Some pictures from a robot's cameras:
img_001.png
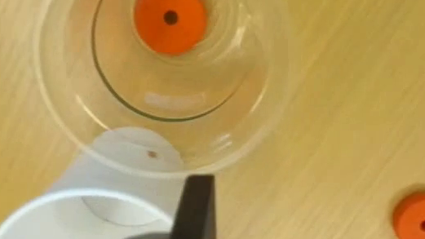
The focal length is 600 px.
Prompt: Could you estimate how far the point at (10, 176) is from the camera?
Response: 35.7 centimetres

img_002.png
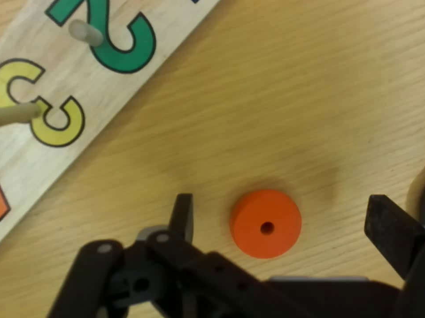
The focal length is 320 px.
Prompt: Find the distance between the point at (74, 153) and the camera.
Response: 14.6 centimetres

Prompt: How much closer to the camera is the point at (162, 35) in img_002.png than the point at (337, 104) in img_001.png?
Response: 20.0 centimetres

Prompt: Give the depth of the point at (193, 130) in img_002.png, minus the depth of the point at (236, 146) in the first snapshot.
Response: -18.7 centimetres

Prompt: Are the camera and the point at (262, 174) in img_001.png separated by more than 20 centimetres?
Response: yep

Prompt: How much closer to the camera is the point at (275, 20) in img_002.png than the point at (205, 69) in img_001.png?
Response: 18.3 centimetres

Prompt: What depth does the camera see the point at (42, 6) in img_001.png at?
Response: 32.4 centimetres

